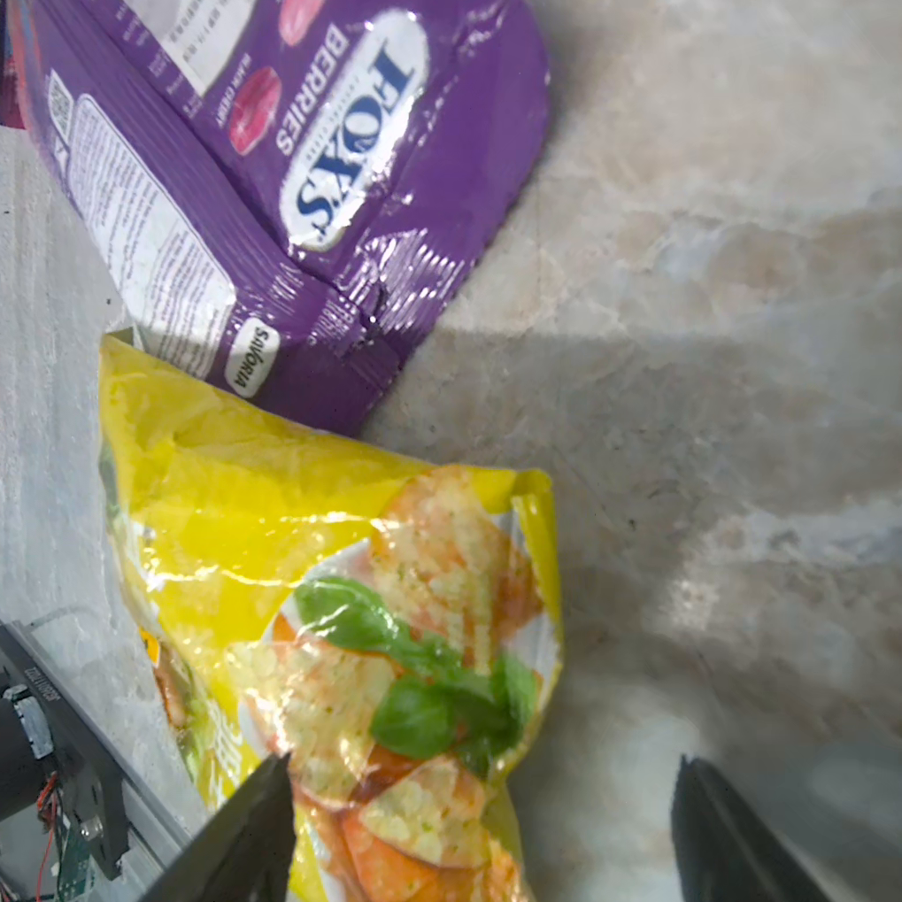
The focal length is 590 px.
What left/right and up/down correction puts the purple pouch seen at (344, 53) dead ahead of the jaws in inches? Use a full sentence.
To point right at the purple pouch seen at (344, 53), I need to shift 1.1 inches left and 4.0 inches up.

